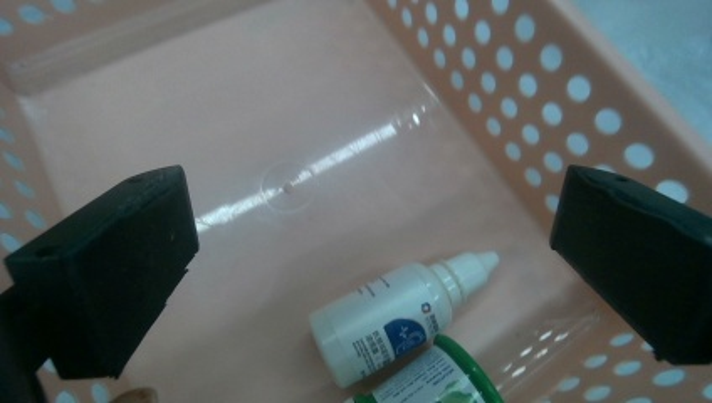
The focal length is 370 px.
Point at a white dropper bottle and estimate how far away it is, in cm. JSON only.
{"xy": [392, 314], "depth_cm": 13.5}
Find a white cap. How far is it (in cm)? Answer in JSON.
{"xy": [464, 272], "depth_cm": 14.8}
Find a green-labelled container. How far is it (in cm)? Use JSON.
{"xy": [444, 378], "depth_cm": 12.5}
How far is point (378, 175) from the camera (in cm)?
18.5
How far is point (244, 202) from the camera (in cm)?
17.6
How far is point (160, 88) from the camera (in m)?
0.192
